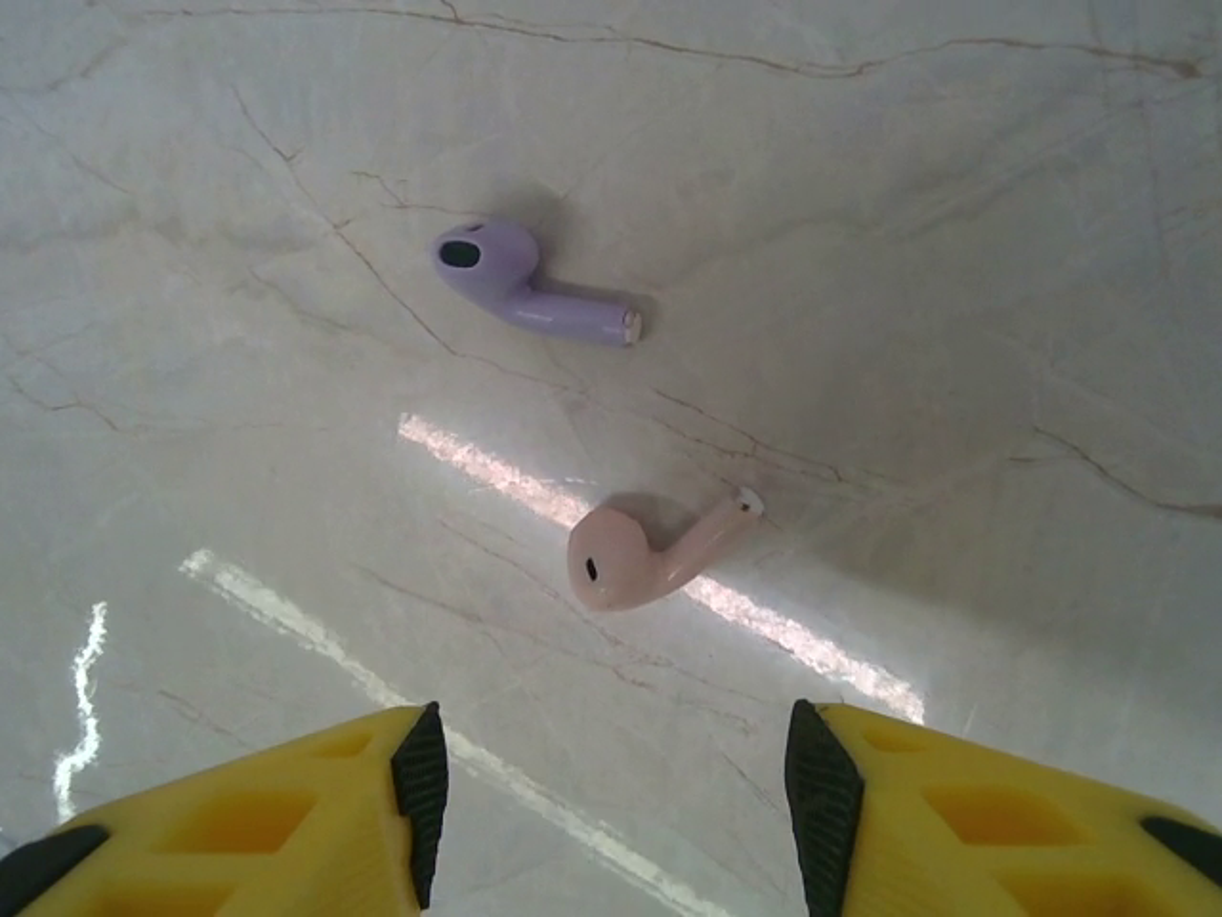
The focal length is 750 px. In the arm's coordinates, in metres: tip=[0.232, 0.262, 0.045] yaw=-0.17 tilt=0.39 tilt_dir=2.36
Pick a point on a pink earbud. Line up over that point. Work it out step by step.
Pink earbud: at (640, 554)
Going straight down, the gripper lands at: (681, 620)
Offset right in the picture ≈ -0.005 m
Offset up in the picture ≈ 0.014 m
Picture right, in the arm's axes = (cos(yaw), sin(yaw)) = (cos(-0.17), sin(-0.17)) = (0.986, -0.169)
Picture up, in the arm's axes = (-sin(yaw), cos(yaw)) = (0.169, 0.986)
Move = offset right * picture right + offset up * picture up = -0.005 * (0.986, -0.169) + 0.014 * (0.169, 0.986) = (-0.003, 0.015) m
Goal = tip + move = (0.232, 0.262) + (-0.003, 0.015) = (0.229, 0.277) m
Distance to move = sqrt((-0.003)^2 + 0.015^2) = 0.015 m
Already lined up (within 0.02 m)? 0.015 < 0.02, so yes
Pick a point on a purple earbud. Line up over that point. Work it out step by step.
Purple earbud: at (526, 277)
Going straight down, the gripper lands at: (681, 620)
Offset right in the picture ≈ -0.023 m
Offset up in the picture ≈ 0.057 m
Picture right, in the arm's axes = (cos(yaw), sin(yaw)) = (cos(-0.17), sin(-0.17)) = (0.986, -0.169)
Picture up, in the arm's axes = (-sin(yaw), cos(yaw)) = (0.169, 0.986)
Move = offset right * picture right + offset up * picture up = -0.023 * (0.986, -0.169) + 0.057 * (0.169, 0.986) = (-0.013, 0.060) m
Goal = tip + move = (0.232, 0.262) + (-0.013, 0.060) = (0.219, 0.322) m
Distance to move = sqrt((-0.013)^2 + 0.060^2) = 0.061 m
Already lined up (within 0.02 m)? 0.061 >= 0.02, so no
